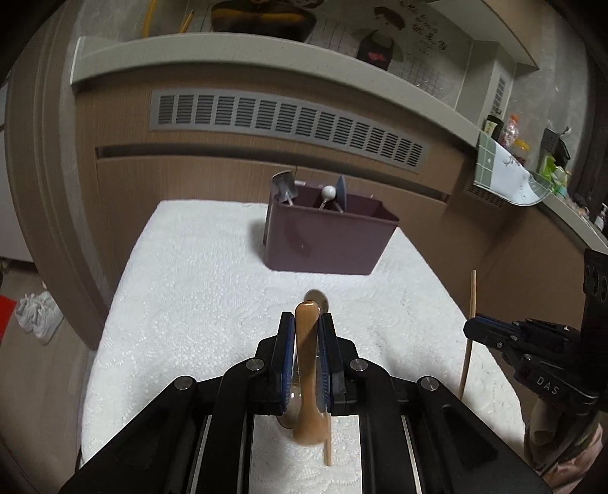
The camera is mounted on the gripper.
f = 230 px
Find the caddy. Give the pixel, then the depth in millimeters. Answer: <327, 239>, 309 mm
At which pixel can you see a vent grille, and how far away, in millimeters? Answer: <285, 118>, 365 mm
